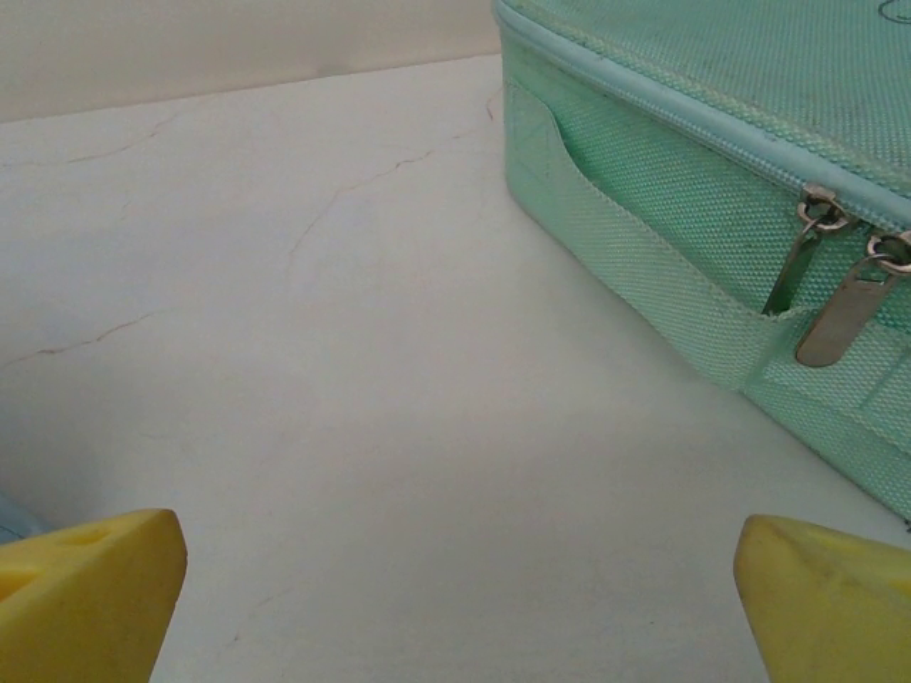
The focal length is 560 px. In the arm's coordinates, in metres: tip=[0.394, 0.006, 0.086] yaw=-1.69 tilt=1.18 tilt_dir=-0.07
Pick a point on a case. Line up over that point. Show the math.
Case: at (712, 185)
Going straight down, the gripper lands at: (488, 643)
Offset right in the picture: about 0.067 m
Offset up in the picture: about 0.091 m
Picture right, in the arm's axes = (cos(yaw), sin(yaw)) = (cos(-1.69), sin(-1.69)) = (-0.119, -0.993)
Picture up, in the arm's axes = (-sin(yaw), cos(yaw)) = (0.993, -0.119)
Move = offset right * picture right + offset up * picture up = 0.067 * (-0.119, -0.993) + 0.091 * (0.993, -0.119) = (0.082, -0.077) m
Target = tip + move = (0.394, 0.006) + (0.082, -0.077) = (0.476, -0.071) m
Length of the move = sqrt(0.082^2 + (-0.077)^2) = 0.112 m
Lined up before the move (within 0.02 m)? 0.112 >= 0.02, so no
